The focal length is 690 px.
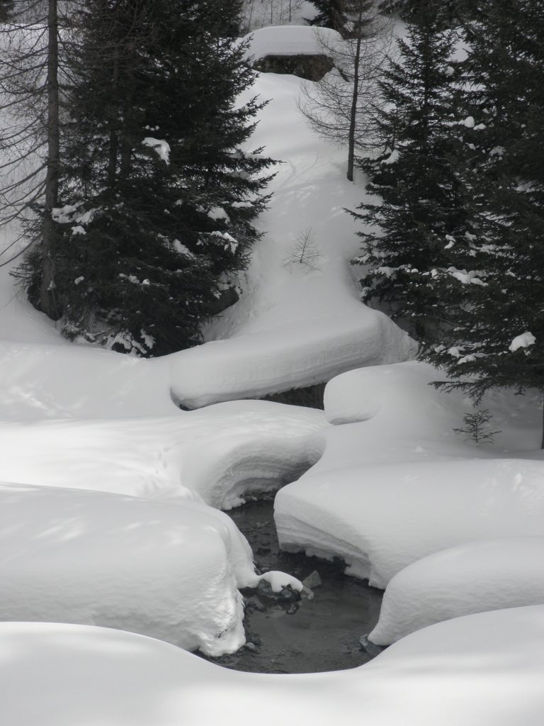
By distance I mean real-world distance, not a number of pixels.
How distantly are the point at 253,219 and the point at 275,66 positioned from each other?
1017 centimetres

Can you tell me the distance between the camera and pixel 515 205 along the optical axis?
9195 mm

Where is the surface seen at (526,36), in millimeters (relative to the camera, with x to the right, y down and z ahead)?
(3540, -4534, 9594)

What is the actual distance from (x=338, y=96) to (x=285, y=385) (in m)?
10.8

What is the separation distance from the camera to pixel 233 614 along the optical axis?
20.8 ft

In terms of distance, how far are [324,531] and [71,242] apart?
8.97 metres

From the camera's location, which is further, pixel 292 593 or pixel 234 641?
pixel 292 593

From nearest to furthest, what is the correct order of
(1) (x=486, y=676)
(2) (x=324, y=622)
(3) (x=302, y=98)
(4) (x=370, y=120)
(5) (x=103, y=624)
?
1. (1) (x=486, y=676)
2. (5) (x=103, y=624)
3. (2) (x=324, y=622)
4. (4) (x=370, y=120)
5. (3) (x=302, y=98)

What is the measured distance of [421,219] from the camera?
15.5m

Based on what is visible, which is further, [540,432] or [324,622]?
[540,432]

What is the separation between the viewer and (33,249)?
1529 centimetres

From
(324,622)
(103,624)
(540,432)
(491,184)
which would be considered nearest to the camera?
(103,624)

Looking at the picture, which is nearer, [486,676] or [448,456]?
[486,676]

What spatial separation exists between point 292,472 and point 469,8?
8.61m

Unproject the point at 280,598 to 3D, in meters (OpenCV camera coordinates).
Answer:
(0.09, 2.49, 7.29)

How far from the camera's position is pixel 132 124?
45.5 feet

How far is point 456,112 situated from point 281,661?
34.4 ft

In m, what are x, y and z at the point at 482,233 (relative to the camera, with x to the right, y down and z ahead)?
(3.01, -1.85, 9.89)

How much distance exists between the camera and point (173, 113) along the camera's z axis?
14719mm

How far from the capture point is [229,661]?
606 cm

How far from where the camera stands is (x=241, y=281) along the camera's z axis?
664 inches

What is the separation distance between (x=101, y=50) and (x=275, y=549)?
10329mm

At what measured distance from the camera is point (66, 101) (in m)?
14.0
